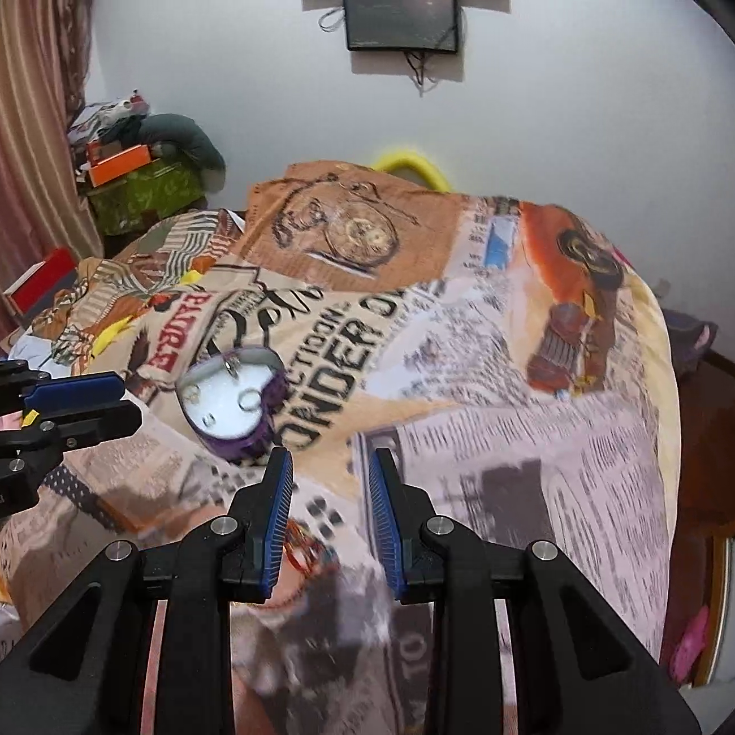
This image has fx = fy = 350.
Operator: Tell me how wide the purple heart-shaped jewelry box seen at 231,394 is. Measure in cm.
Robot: Roughly 9.2cm
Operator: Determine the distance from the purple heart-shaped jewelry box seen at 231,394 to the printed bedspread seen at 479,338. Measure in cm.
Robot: Roughly 24.6cm
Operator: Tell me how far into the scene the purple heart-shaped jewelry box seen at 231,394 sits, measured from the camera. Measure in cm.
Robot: Roughly 30.2cm
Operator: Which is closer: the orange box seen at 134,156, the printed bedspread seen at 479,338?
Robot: The printed bedspread
